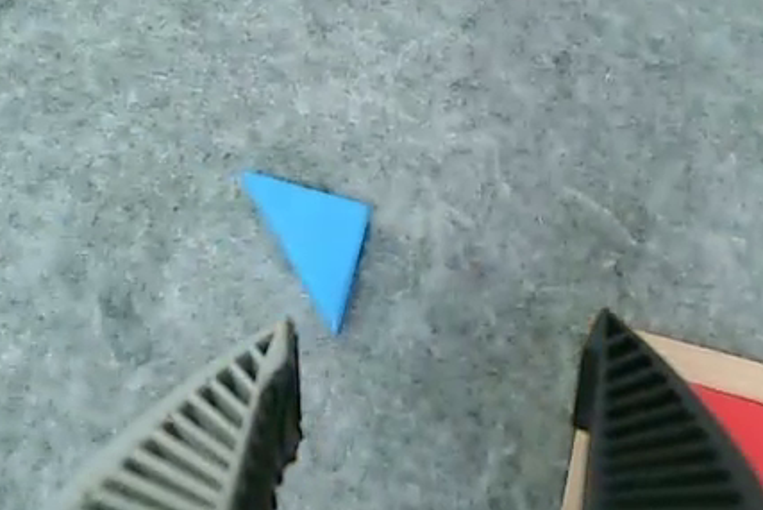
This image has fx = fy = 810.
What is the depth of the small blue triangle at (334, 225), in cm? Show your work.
Physical size ~ 2.4 cm
Endpoints: (286, 255), (369, 205)
Size in pixels = sqrt((369 - 286)**2 + (255 - 205)**2) = 97 px
Depth = focal length * physical size / size in pixels = 810 * 2.4 / 97 = 20.0 cm
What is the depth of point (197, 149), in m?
0.206
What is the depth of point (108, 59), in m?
0.211
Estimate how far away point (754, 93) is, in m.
0.222
